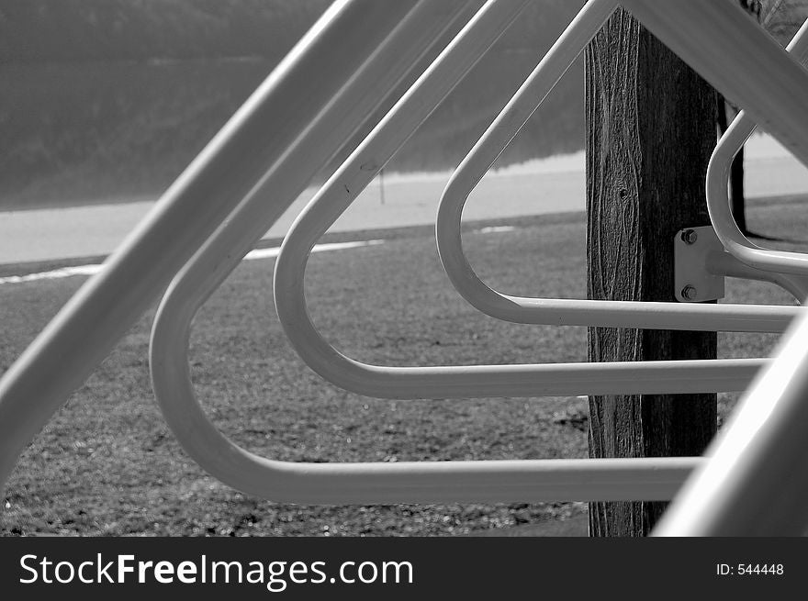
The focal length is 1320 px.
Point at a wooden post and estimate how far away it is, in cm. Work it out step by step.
Location: (637, 240)
Edge pixels: (641, 27), (645, 534)
Apparent size = √((645 − 641)² + (534 − 27)²) = 507 px
Actual size ≈ 59.0 cm
Depth = focal length × actual size ÷ apparent size = 1320 × 59.0 ÷ 507 = 153.6 cm
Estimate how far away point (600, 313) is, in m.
1.090
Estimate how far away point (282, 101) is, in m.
0.770
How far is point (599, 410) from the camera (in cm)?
160.3
